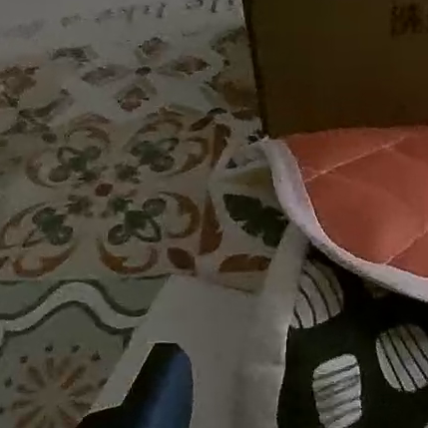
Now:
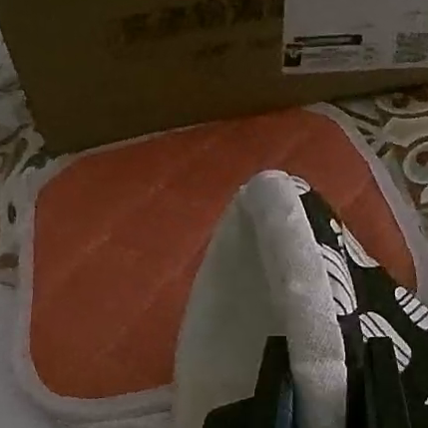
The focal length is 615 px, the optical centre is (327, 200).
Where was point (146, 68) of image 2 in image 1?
[402, 62]
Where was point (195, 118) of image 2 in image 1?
out of view
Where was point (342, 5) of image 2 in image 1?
out of view
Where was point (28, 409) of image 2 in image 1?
out of view
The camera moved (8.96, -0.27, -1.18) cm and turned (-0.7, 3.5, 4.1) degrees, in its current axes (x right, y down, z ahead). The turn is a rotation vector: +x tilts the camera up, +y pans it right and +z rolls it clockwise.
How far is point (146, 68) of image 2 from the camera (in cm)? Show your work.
In image 1: (402, 62)
Lens distortion: too large to triangulate
Depth by eye: about 25.4 cm
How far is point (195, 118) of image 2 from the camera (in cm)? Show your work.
In image 1: out of view, so can't triangulate
Depth by eye: about 27.7 cm
